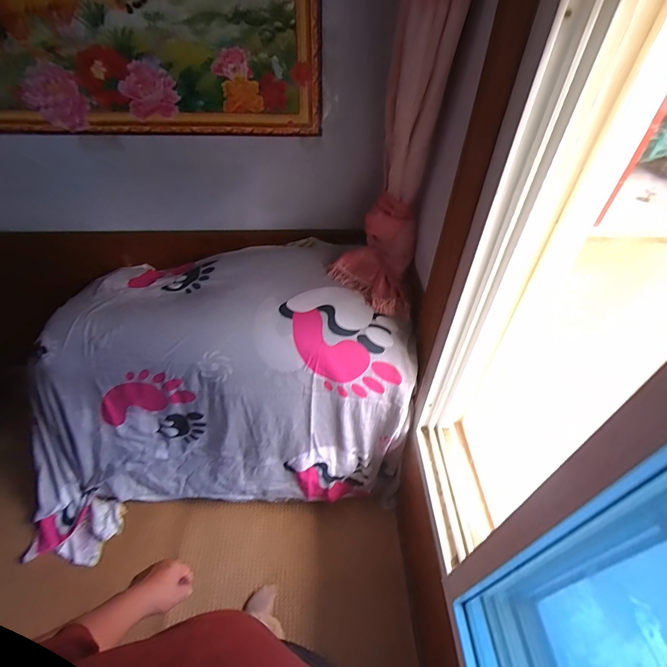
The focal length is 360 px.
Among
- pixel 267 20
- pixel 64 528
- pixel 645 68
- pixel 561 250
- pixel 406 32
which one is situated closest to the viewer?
pixel 406 32

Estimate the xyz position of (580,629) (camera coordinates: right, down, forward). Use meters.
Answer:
(1.076, 1.289, 1.572)

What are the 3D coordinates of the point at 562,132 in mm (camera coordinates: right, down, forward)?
(343, -301, 541)

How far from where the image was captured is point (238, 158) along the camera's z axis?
3.607 feet

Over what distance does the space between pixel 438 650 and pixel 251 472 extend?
0.76m

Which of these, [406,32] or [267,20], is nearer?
[406,32]

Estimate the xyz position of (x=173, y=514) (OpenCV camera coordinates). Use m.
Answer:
(-0.569, 0.643, 1.281)

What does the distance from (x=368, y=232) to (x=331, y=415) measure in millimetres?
556

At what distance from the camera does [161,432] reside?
114.9cm

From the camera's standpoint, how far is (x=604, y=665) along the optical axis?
151.0cm

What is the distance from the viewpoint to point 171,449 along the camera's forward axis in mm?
1179

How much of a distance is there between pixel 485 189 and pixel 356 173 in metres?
0.69

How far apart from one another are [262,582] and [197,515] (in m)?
0.33

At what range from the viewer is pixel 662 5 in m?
0.48

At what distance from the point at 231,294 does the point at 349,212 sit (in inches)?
23.69

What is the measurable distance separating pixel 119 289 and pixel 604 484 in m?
1.31

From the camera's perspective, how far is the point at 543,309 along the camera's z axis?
1646 mm

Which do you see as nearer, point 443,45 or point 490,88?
point 490,88

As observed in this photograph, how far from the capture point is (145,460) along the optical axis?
3.907 ft

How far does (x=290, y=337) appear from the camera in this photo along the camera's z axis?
3.176ft

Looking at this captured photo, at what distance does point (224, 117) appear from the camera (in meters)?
1.00

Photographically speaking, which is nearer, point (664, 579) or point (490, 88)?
point (490, 88)

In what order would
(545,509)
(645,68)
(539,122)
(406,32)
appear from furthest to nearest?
(645,68)
(406,32)
(539,122)
(545,509)
